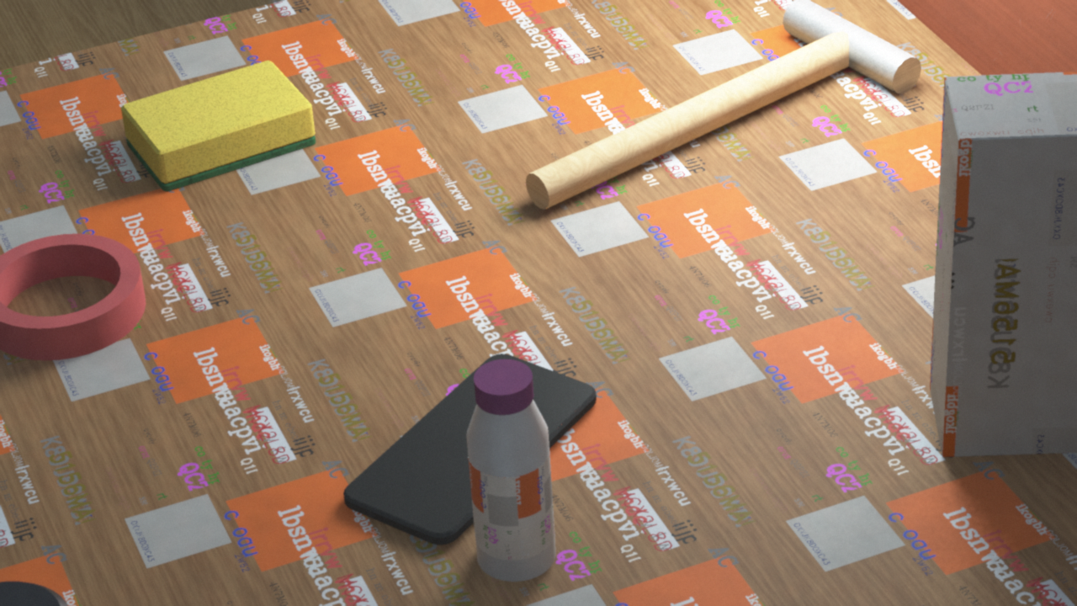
> Which one is closer to the lens, the bottle at x=510, y=475 or pixel x=879, y=66, in this image?
bottle at x=510, y=475
> Tell me: pixel x=222, y=11 or the sponge at x=218, y=125, which is nearer the camera?
sponge at x=218, y=125
> Estimate the camera's range to the hammer at x=732, y=100. Give it in m. Roughly is fine. Number only.
1.7
> In this picture, how far from the camera is pixel x=252, y=143 in m? Roughly is fine. Number only.
1.7
> Which sits in front relative to the camera, pixel x=373, y=438 or pixel x=280, y=122?
pixel x=373, y=438
> How far is pixel x=150, y=140 from me, looking through this camera in m? Roughly is fine. Number only.
1.7
> How far does pixel x=249, y=207 lie from the point of view of this shot in m? Roughly is fine. Number only.
1.7
